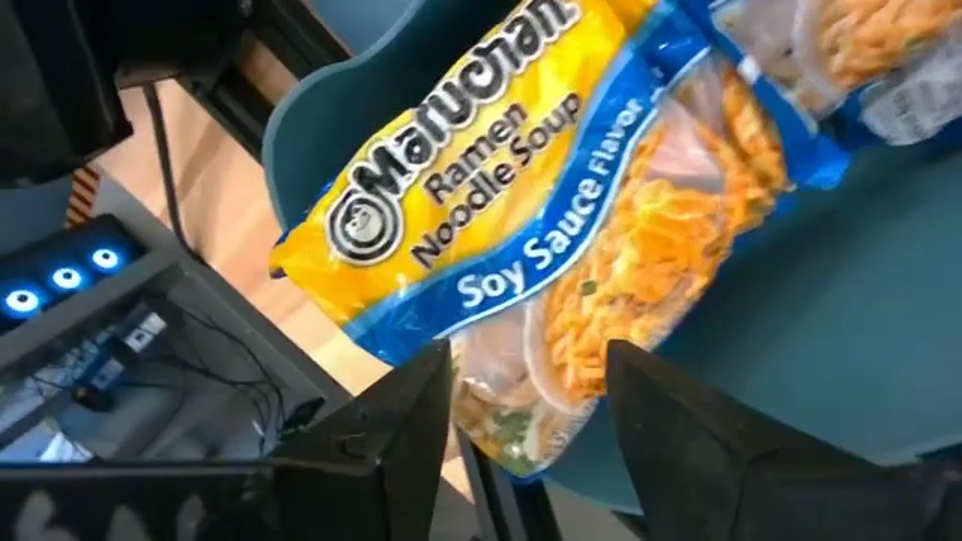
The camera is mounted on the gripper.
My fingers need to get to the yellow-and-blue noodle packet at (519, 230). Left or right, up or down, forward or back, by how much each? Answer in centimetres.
left 0.0 centimetres, up 1.8 centimetres and forward 4.4 centimetres
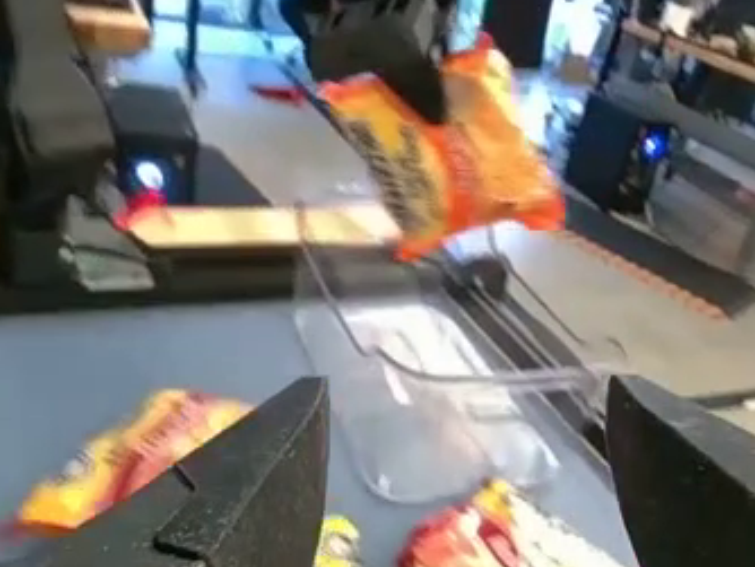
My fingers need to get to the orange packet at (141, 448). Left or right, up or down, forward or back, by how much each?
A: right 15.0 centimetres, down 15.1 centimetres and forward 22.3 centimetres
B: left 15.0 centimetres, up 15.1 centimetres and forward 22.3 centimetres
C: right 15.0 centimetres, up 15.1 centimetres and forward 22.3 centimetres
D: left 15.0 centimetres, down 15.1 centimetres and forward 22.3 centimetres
D
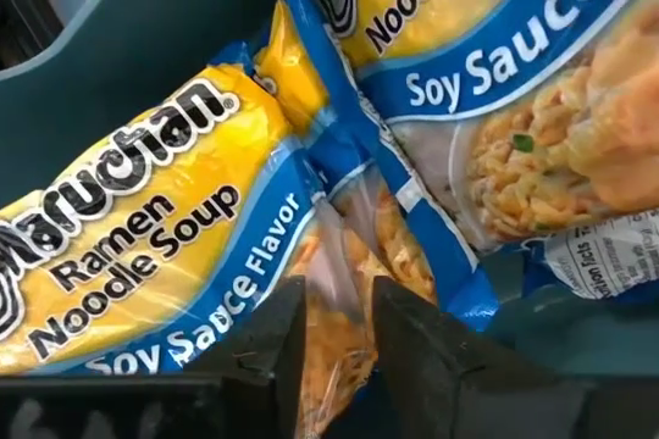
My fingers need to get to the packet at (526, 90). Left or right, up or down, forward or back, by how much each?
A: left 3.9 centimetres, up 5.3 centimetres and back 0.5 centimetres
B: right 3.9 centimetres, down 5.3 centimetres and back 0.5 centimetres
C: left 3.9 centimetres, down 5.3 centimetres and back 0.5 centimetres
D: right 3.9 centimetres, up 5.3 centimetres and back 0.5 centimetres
D
